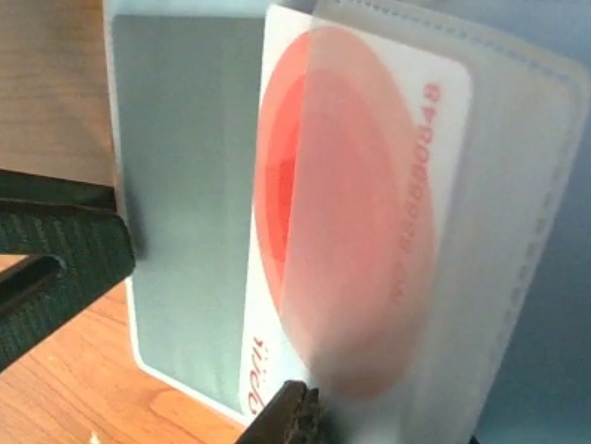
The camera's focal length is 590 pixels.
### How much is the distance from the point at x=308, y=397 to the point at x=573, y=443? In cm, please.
Looks like 4.1 cm.

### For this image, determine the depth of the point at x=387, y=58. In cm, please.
The camera is 8.4 cm from the point at x=387, y=58.

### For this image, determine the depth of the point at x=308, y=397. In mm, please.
About 85 mm from the camera.

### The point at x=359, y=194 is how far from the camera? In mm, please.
It's roughly 92 mm from the lens.

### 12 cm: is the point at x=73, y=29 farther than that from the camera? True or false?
true

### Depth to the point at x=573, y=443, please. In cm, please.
Roughly 8.4 cm from the viewpoint.

